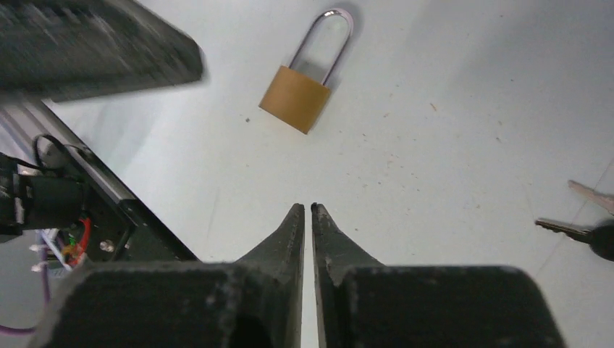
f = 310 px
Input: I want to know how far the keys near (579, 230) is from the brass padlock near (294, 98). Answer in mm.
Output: 234 millimeters.
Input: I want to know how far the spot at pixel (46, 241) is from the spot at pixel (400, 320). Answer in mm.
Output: 541 millimeters.
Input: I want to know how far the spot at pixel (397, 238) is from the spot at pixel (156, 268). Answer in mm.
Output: 237 millimeters.
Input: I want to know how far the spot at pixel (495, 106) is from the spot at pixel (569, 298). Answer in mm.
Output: 140 millimeters.
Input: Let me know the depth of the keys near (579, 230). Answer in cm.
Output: 20.6 centimeters.
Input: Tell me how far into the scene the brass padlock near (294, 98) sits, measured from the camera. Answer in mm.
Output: 281 millimeters.
